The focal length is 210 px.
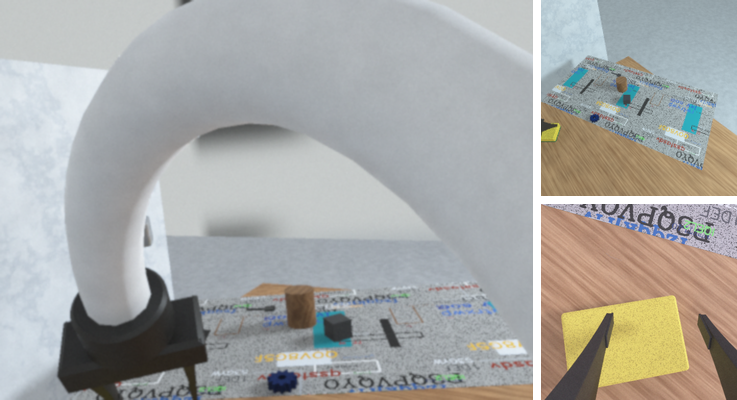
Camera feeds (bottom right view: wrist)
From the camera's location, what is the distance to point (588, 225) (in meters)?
0.221

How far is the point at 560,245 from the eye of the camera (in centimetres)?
21.7

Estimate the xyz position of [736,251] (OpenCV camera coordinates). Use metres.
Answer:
(0.104, -0.054, 0.224)

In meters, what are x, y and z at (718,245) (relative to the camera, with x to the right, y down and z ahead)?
(0.085, -0.060, 0.224)

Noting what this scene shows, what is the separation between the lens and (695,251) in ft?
0.730

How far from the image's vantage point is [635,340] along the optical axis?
0.181 metres

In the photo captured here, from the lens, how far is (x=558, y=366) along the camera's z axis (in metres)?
0.202

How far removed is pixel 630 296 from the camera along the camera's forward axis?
0.213 meters

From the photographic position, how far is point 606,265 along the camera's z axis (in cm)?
21.6

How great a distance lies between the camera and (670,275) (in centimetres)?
21.8

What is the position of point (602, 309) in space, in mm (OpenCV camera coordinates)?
(-31, 6, 184)

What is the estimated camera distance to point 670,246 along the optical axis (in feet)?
0.728
